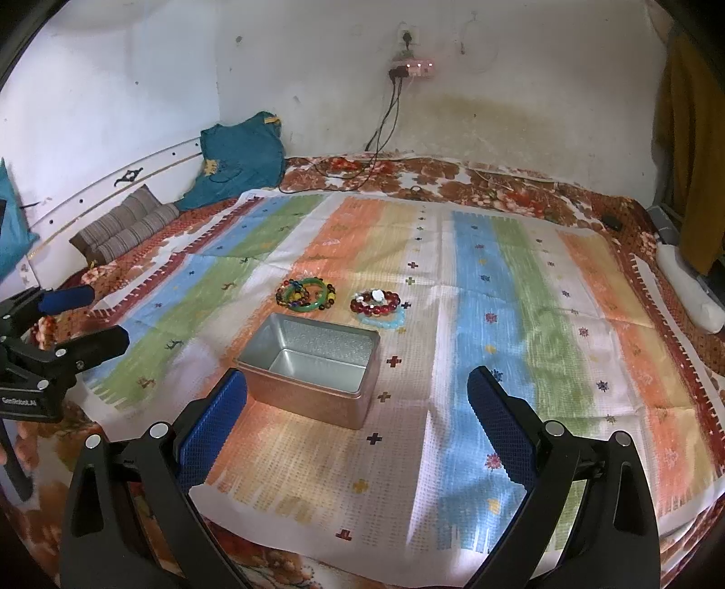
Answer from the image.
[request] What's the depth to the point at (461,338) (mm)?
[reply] The point at (461,338) sits about 381mm away.
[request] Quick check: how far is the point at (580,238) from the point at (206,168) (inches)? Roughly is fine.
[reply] approx 55in
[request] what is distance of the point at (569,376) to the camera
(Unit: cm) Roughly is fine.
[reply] About 31cm.
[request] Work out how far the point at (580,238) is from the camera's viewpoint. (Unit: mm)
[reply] About 638mm from the camera.
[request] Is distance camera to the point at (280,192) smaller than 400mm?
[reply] No.
